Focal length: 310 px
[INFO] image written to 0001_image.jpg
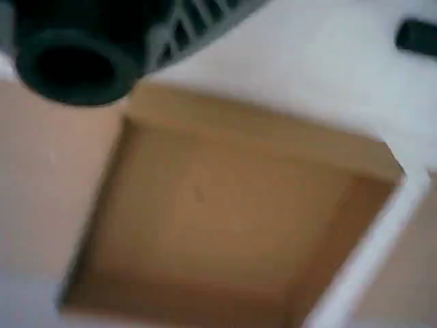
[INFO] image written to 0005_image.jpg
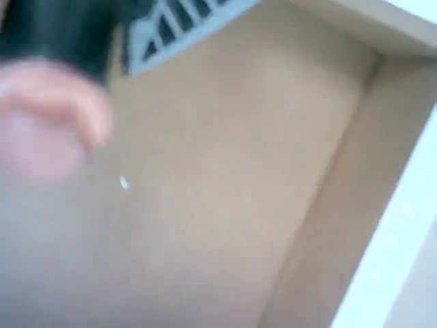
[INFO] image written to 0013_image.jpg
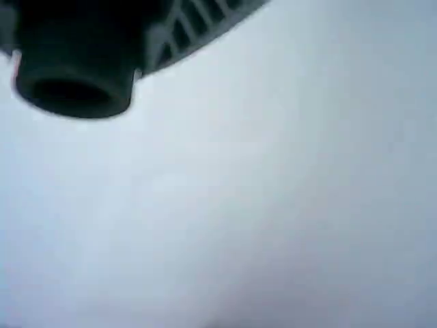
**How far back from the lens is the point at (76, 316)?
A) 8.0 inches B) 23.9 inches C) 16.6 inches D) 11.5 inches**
D

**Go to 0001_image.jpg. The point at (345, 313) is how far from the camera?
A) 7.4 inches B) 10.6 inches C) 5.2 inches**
B

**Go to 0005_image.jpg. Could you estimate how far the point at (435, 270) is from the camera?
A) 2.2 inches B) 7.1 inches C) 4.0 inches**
B

